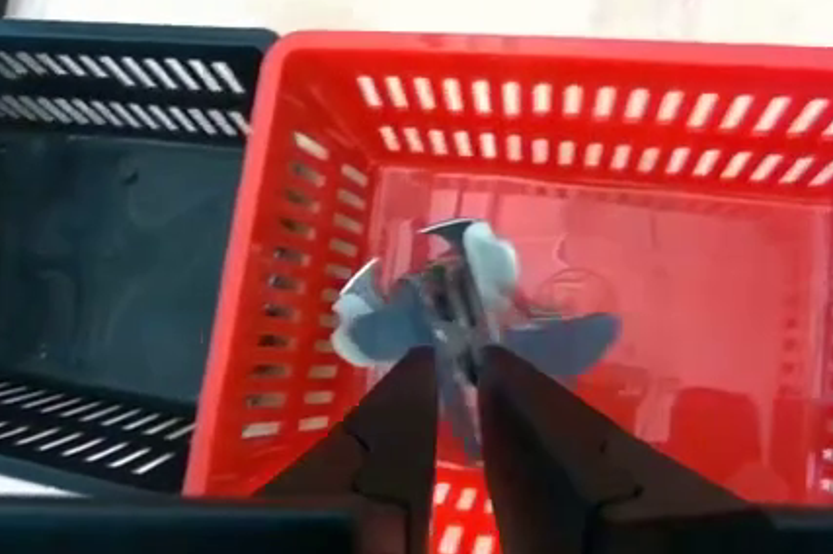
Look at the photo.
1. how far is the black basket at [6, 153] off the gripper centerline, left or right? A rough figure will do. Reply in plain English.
Measured sideways from the fingers, the position of the black basket at [6, 153] is 150mm to the left.
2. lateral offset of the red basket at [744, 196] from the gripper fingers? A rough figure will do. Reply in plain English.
Lining my fingers up with the red basket at [744, 196] takes a sideways move of 84mm to the right.
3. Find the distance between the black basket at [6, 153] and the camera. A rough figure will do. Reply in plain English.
In camera coordinates, the black basket at [6, 153] has a depth of 224mm.
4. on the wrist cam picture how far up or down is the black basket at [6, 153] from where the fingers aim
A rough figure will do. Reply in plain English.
In the gripper's frame, the black basket at [6, 153] sits relative to its pointing line, up or down, at 16mm up.
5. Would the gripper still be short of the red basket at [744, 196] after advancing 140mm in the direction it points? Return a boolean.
false
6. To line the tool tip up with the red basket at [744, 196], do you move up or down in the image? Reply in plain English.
Per the wrist feed, pointing the jaws at the red basket at [744, 196] needs a move up.
